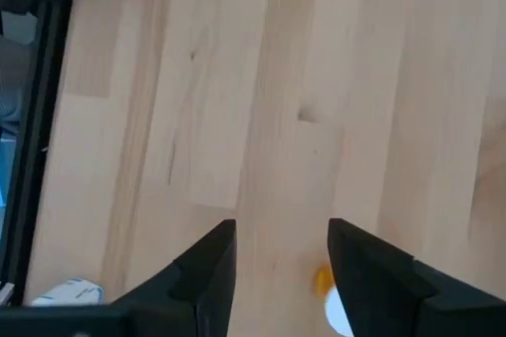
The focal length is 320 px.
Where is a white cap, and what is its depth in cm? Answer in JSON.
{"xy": [335, 312], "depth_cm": 24.6}
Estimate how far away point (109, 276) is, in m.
0.31
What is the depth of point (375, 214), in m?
0.32
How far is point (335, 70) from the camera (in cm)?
31.8
